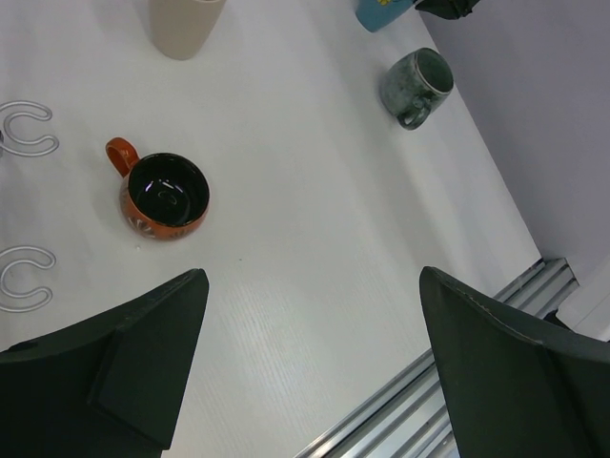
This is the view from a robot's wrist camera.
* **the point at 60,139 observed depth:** 36 cm
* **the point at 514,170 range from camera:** 74 cm
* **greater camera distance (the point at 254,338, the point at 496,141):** the point at 496,141
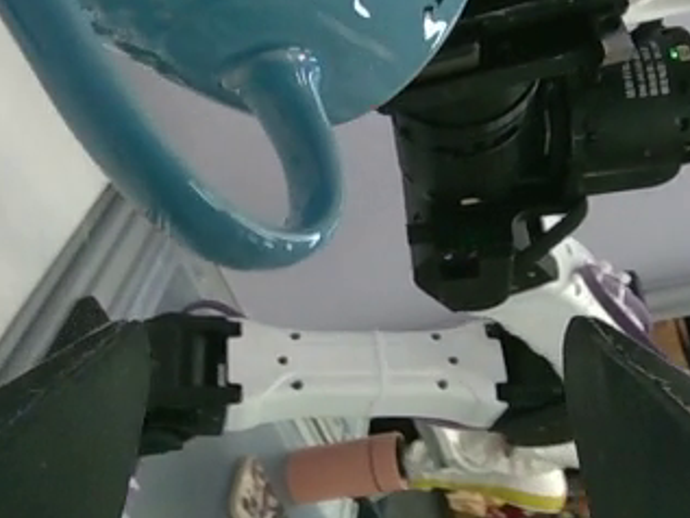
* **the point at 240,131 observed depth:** 83 cm
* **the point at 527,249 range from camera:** 38 cm
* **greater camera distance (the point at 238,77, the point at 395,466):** the point at 395,466
